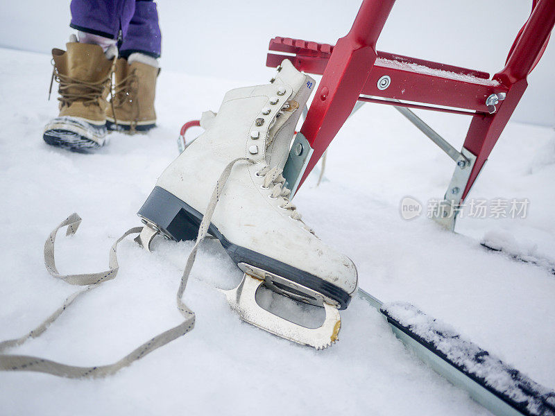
Question: Could a parallel gripper set to 9 inches close around the tan winter boot located at (80, 97)?
Answer: yes

Question: I'm curious how long the ice skate boot located at (254, 208) is. Give it in inches. Leave out the unit.
Answer: 12.2

Question: Between the boot sole located at (189, 224) and the ice skate boot located at (254, 208), how far is it? Give it in inches. Leave out the unit.
Answer: 4.1

